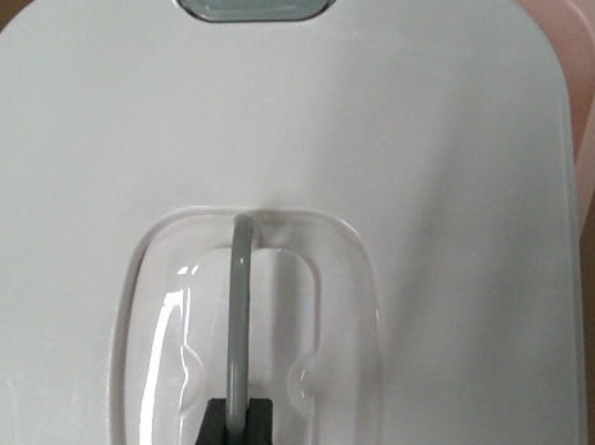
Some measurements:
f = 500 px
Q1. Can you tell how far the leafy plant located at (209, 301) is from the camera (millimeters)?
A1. I can't answer that: there isn't a leafy plant in the photo.

Q2. Find the lid. Give the pixel, then the depth in millimeters.
A2. (85, 184), 198 mm

Q3. If I'm looking through this camera, how far away is the spot at pixel (370, 364) (millimeters)?
A3. roughly 191 mm

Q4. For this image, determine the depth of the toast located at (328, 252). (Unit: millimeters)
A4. This photo doesn't show any toast.

